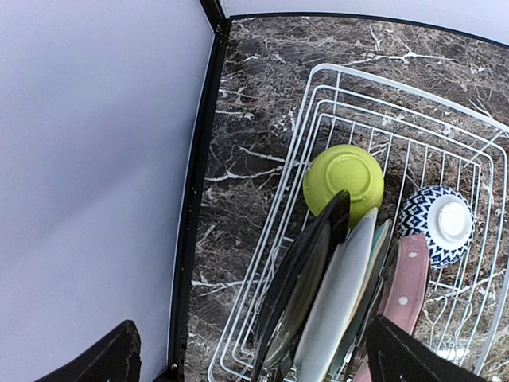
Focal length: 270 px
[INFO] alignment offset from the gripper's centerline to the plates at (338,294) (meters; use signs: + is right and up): [0.055, -0.038]
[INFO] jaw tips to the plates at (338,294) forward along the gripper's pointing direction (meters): 0.058
